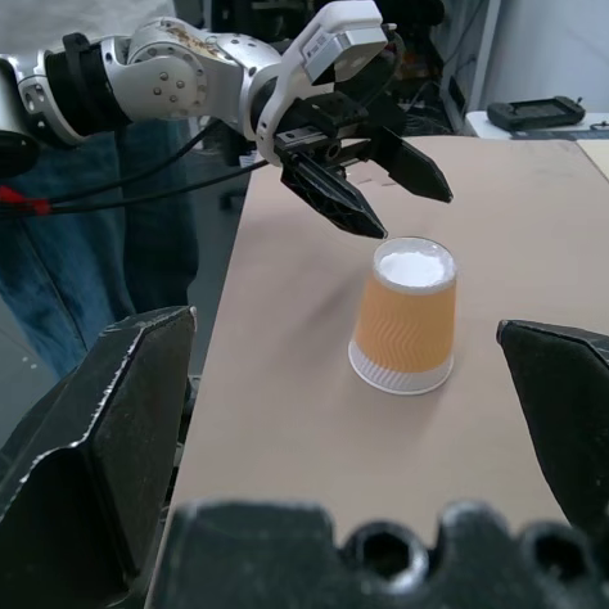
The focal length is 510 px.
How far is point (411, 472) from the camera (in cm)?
29.4
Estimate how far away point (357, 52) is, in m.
0.297
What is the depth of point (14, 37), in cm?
55.6
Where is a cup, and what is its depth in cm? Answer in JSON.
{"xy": [401, 348], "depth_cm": 31.6}
